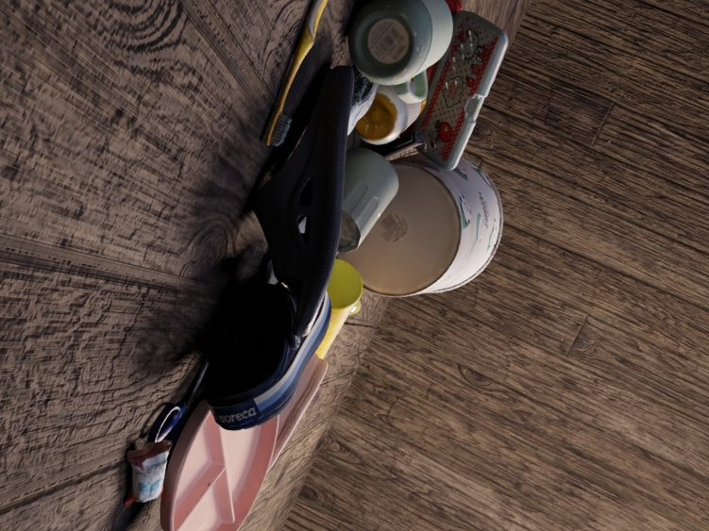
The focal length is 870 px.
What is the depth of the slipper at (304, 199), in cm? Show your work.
Edge pixels: (329, 69), (300, 336)
Real size parallel to the image plane: about 25.4 cm
Apparent size = sqrt((329 - 300)^2 + (336 - 69)^2) = 269 px
Depth = focal length * real size / apparent size = 870 * 25.4 / 269 = 82.1 cm
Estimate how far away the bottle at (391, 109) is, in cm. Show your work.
Edge pixels: (420, 74), (376, 145)
Real size parallel to the image plane: about 10.2 cm
Apparent size = sqrt((420 - 376)^2 + (145 - 74)^2) = 84 px
Depth = focal length * real size / apparent size = 870 * 10.2 / 84 = 105.6 cm
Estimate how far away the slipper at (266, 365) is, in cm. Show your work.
Edge pixels: (290, 292), (221, 428)
Real size parallel to the image plane: about 15.4 cm
Apparent size = sqrt((290 - 221)^2 + (428 - 292)^2) = 153 px
Depth = focal length * real size / apparent size = 870 * 15.4 / 153 = 87.6 cm
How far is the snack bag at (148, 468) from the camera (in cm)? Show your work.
Edge pixels: (148, 443), (148, 502)
Real size parallel to the image plane: about 5.6 cm
Apparent size = 502 - 443 = 59 px
Depth = focal length * real size / apparent size = 870 * 5.6 / 59 = 82.6 cm
